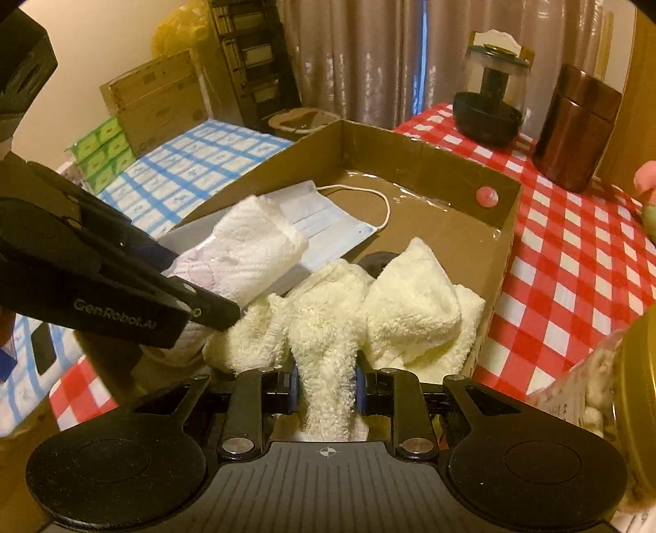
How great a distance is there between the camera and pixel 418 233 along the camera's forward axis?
0.941ft

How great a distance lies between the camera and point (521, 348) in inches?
8.25

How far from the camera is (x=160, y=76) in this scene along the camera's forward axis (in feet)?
3.157

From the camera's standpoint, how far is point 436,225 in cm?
29.4

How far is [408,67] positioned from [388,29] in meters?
0.238

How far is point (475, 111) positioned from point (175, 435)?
1.712ft

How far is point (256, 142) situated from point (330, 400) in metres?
1.121

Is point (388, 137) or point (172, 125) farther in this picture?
point (172, 125)

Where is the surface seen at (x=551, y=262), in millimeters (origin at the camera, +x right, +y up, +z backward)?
(243, 23, -266)

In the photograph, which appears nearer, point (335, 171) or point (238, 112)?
point (335, 171)

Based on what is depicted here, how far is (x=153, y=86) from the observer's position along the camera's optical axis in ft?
3.165

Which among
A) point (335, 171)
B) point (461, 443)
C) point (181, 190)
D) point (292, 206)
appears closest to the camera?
point (461, 443)

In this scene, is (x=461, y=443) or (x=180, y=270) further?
(x=180, y=270)

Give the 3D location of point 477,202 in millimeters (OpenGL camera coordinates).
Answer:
(159, 86, -289)

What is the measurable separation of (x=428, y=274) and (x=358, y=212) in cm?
14.8

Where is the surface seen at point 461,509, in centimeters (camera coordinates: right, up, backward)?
(2.3, -3.8, -3.7)

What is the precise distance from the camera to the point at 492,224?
0.955 ft

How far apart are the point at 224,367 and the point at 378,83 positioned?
174.1cm

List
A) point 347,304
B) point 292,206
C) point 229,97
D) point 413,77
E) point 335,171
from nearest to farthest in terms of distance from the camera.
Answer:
point 347,304 < point 292,206 < point 335,171 < point 413,77 < point 229,97

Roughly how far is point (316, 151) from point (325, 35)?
1707 millimetres

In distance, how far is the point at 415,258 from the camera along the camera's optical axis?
7.67 inches

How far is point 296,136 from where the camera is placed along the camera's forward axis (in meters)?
1.611

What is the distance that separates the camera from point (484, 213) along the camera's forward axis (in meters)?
0.291
